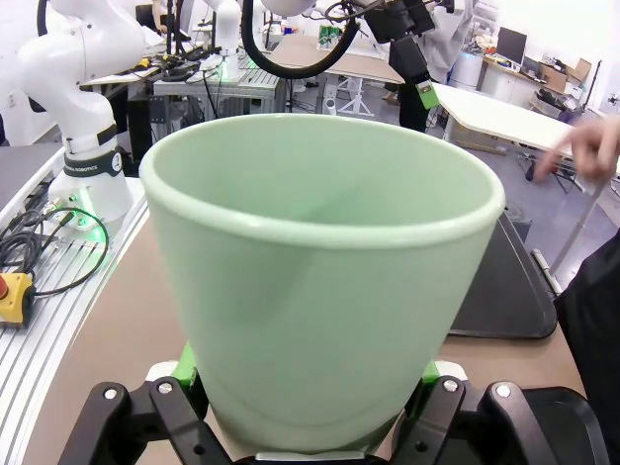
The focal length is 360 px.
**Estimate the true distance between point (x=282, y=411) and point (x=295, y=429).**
That's roughly 1.0 centimetres.

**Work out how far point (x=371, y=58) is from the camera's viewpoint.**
Roughly 178.2 centimetres from the viewpoint.

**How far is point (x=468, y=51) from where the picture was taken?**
Its depth is about 348.6 centimetres.

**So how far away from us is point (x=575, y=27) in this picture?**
Roughly 283.1 centimetres from the viewpoint.

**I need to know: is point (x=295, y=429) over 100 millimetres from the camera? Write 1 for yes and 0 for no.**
0

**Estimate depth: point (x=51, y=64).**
Maybe 43.8 centimetres.

